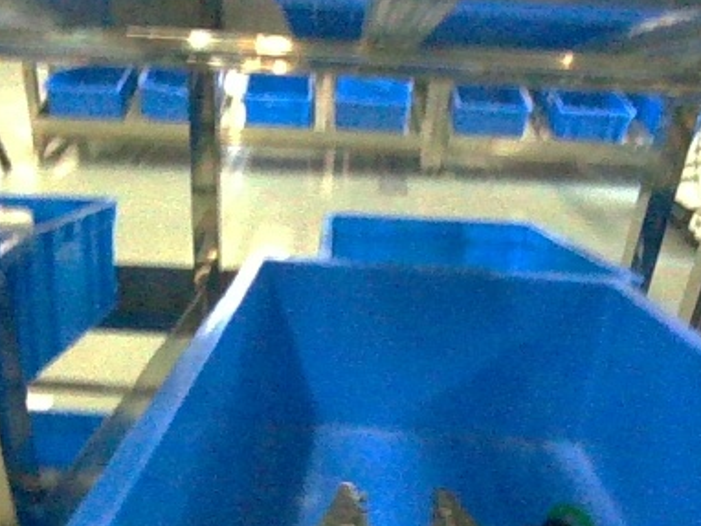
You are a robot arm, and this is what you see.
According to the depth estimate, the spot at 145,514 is 30.5 centimetres from the camera.
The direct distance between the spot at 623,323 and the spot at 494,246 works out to 49.3 centimetres.
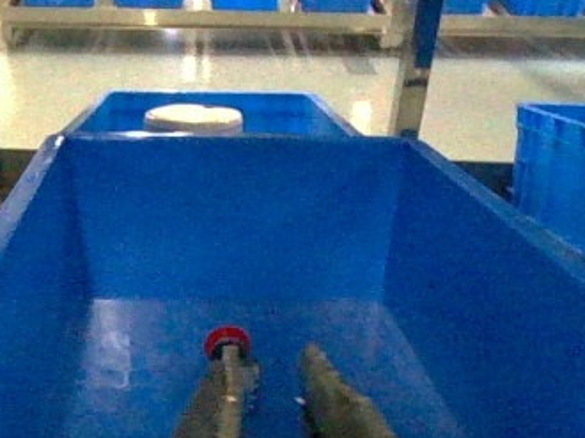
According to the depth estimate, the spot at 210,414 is 8.4 centimetres from the camera.
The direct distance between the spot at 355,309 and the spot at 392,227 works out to 8.8 centimetres.
